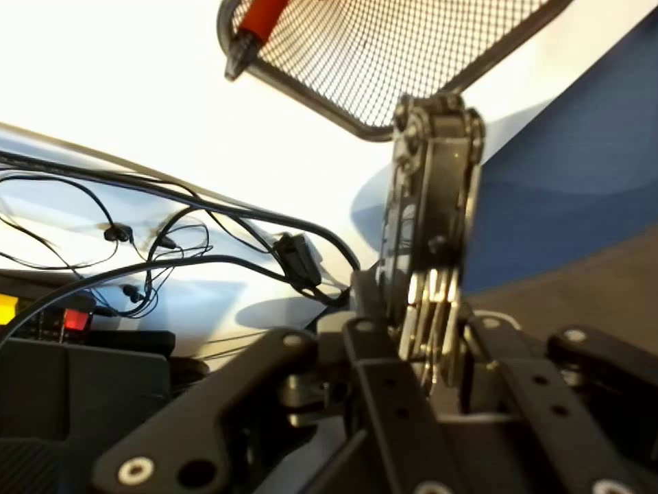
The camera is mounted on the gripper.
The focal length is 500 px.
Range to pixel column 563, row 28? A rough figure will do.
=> 34 cm
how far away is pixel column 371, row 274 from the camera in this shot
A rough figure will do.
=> 16 cm
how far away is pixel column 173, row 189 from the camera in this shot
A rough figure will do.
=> 38 cm
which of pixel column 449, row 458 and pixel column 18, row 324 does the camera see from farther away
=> Pixel column 18, row 324
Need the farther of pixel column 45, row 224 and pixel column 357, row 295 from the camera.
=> Pixel column 45, row 224
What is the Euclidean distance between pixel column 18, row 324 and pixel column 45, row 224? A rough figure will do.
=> 9 cm
